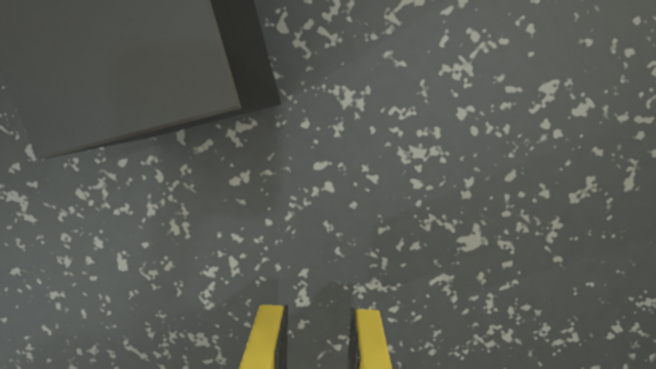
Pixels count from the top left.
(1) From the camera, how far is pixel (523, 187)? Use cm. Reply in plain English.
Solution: Pixel (523, 187) lies at roughly 11.9 cm from the camera.
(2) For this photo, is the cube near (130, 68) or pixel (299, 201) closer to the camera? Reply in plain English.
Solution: Of the cube near (130, 68) and pixel (299, 201), nearest the camera position is the cube near (130, 68).
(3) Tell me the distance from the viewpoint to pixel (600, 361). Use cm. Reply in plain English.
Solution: The depth of pixel (600, 361) is 13.2 cm.
